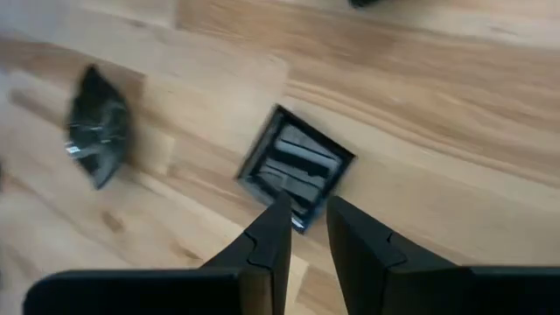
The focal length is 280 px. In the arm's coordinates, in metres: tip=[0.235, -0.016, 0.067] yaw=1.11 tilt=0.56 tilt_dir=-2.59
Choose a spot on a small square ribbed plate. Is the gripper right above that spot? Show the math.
Small square ribbed plate: at (297, 169)
Going straight down, the gripper lands at: (361, 178)
Error right in the picture ≈ -0.039 m
Error up in the picture ≈ 0.005 m
Picture right, in the arm's axes = (cos(yaw), sin(yaw)) = (cos(1.11), sin(1.11)) = (0.445, 0.896)
Picture up, in the arm's axes = (-sin(yaw), cos(yaw)) = (-0.896, 0.445)
Move = error right · picture right + error up · picture up = -0.039 · (0.445, 0.896) + 0.005 · (-0.896, 0.445) = (-0.022, -0.033) m
New position = tip + move = (0.235, -0.016) + (-0.022, -0.033) = (0.213, -0.049) m
Distance to move = √((-0.022)² + (-0.033)²) = 0.040 m
Lined up (within 0.02 m)? 0.040 ≥ 0.02, so no
